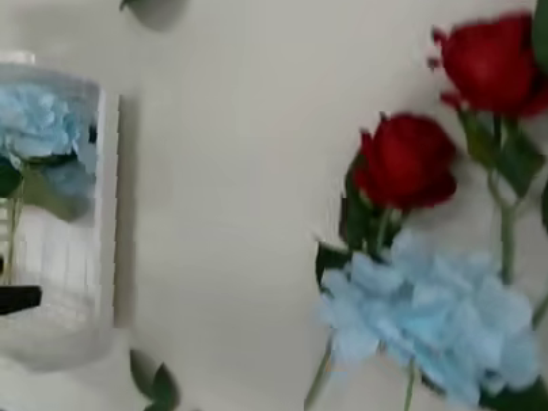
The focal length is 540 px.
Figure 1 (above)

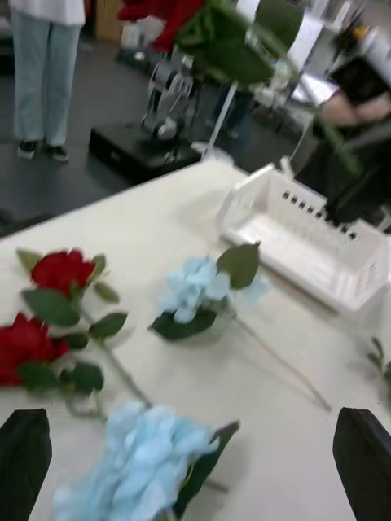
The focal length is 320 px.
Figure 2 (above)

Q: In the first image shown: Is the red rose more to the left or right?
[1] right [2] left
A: [1]
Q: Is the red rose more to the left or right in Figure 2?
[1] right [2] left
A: [2]
